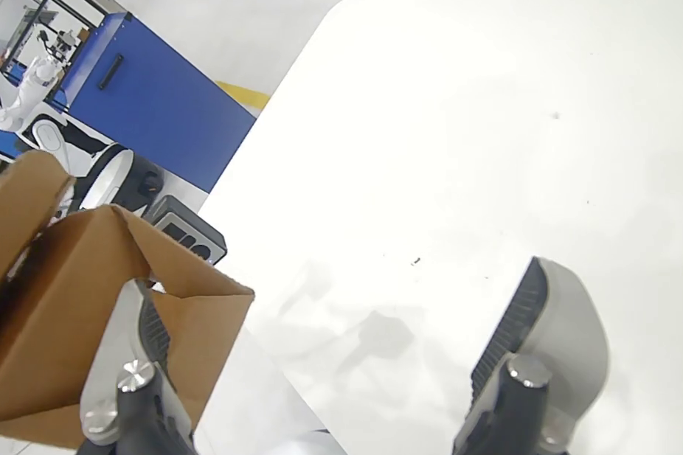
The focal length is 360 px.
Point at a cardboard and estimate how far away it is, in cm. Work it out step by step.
Position in the image: (23, 339)
Endpoints: (5, 434), (146, 224)
Size in pixels = sqrt((146 - 5)**2 + (434 - 224)**2) = 253 px
Physical size ~ 7.9 cm
Depth = focal length * physical size / size in pixels = 360 * 7.9 / 253 = 11.2 cm
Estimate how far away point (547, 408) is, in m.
0.078
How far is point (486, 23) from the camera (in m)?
0.458
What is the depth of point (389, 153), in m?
0.477
